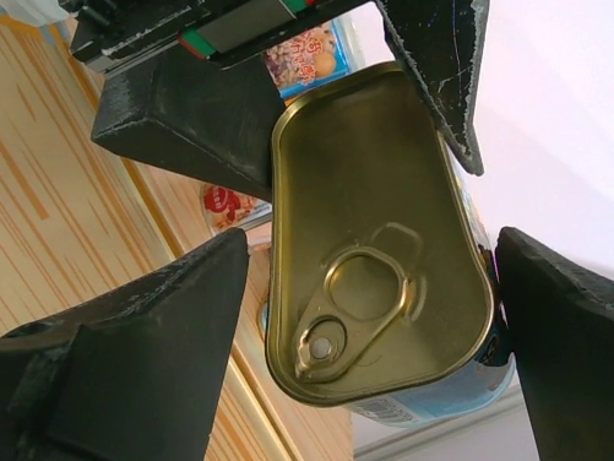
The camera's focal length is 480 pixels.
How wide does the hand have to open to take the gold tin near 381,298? Somewhere near 5.1 centimetres.
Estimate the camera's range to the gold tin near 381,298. About 10.9 centimetres.
